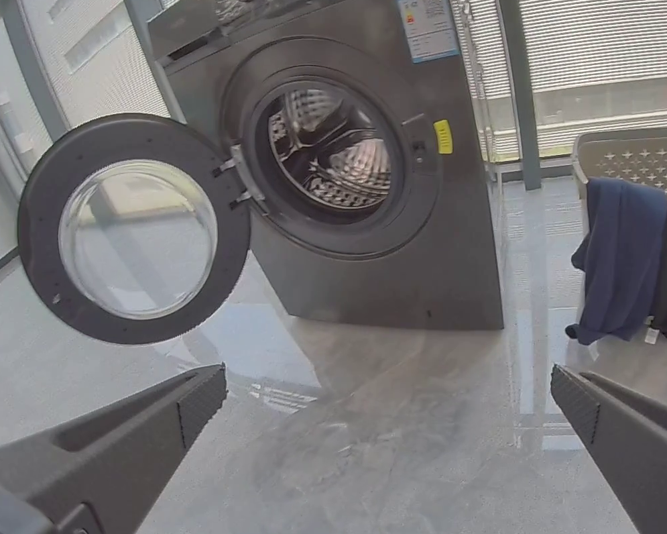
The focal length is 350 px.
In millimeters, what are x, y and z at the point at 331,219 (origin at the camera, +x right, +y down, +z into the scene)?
(-5, -99, 735)

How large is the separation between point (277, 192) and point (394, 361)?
0.46 m

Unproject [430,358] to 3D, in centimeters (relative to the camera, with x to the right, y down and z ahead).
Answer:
(21.0, 20.7, 75.9)

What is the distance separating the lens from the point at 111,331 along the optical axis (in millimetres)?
641

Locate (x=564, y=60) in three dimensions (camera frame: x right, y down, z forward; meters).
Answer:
(0.773, -0.672, 0.879)

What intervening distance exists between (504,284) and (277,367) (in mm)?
586

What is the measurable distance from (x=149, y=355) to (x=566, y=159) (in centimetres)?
161.3

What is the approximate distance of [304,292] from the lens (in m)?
0.90

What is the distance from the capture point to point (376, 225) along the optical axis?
65.7 centimetres

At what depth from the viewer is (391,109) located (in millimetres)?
490

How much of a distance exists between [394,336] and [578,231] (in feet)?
1.99

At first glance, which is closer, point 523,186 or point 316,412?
point 316,412

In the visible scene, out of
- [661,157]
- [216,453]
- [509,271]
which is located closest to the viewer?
[661,157]

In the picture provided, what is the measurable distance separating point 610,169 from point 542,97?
1.873 feet

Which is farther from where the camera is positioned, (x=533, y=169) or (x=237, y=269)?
(x=533, y=169)

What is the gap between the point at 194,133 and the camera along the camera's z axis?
2.020 ft

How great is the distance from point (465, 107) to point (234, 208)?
48.6 cm

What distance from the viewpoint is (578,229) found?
856mm

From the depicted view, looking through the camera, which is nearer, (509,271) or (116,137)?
(116,137)

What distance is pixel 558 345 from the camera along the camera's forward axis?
2.115ft

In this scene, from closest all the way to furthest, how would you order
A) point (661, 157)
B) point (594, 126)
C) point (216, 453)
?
point (661, 157) < point (216, 453) < point (594, 126)

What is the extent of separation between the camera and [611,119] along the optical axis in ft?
3.06

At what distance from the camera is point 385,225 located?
2.130 ft
